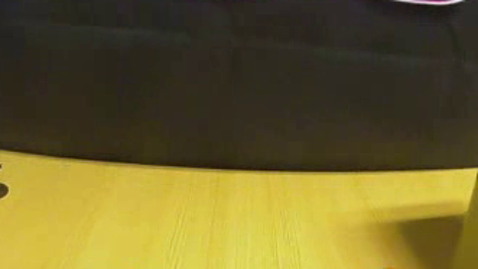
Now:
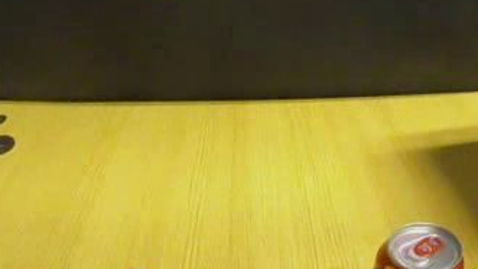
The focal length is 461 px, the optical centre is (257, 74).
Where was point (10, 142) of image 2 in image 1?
[4, 189]
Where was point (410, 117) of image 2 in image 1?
[381, 192]
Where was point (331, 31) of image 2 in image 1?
[310, 107]
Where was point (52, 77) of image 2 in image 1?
[48, 132]
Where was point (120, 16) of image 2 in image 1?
[116, 82]
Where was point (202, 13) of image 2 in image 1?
[192, 85]
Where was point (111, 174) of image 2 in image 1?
[97, 227]
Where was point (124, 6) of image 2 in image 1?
[121, 73]
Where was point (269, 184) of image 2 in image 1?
[242, 246]
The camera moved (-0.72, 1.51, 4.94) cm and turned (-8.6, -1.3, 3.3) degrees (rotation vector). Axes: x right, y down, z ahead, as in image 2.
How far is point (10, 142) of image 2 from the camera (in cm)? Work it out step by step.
Same point in image 1: (4, 189)
Lens distortion: too large to triangulate
Depth ~ 55.6 cm
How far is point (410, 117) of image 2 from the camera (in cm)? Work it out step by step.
Same point in image 1: (381, 192)
Lens distortion: too large to triangulate
Depth ~ 64.5 cm
